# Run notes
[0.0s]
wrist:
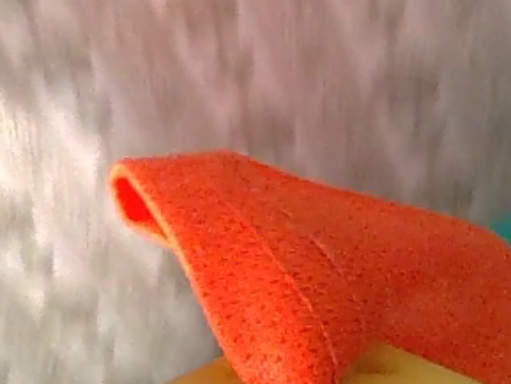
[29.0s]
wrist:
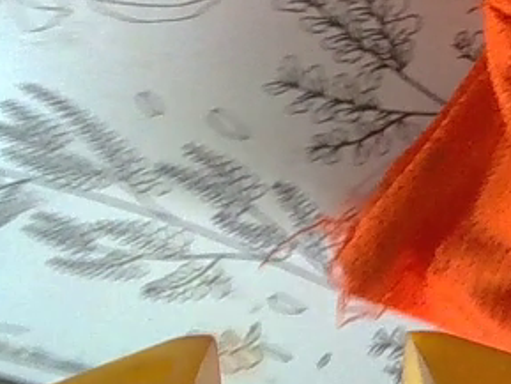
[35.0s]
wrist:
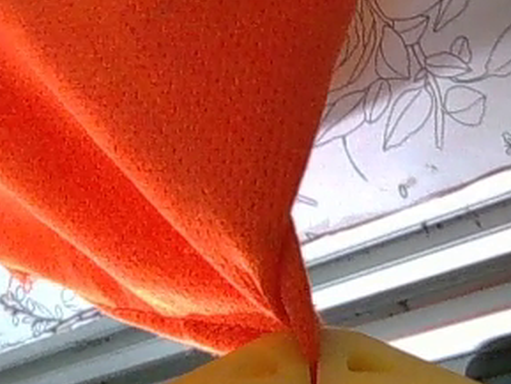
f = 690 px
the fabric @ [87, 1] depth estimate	13.6 cm
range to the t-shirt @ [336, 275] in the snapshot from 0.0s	8.9 cm
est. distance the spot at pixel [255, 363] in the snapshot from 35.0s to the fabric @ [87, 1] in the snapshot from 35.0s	8.5 cm
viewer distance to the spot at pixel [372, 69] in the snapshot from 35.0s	14.9 cm
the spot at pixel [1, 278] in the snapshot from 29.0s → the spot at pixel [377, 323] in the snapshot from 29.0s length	7.2 cm
